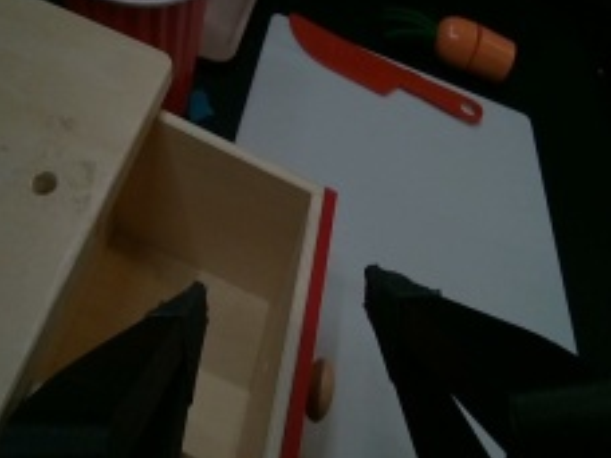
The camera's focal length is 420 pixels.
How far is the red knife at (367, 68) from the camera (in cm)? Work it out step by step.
True span ≈ 18.1 cm
Opposite edges: (293, 33), (477, 120)
Apparent span = √((477 − 293)² + (120 − 33)²) = 204 px
Depth = focal length × true span / apparent span = 420 × 18.1 / 204 = 37.3 cm
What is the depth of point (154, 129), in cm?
19.1
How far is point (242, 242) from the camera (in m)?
0.223
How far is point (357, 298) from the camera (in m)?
0.274
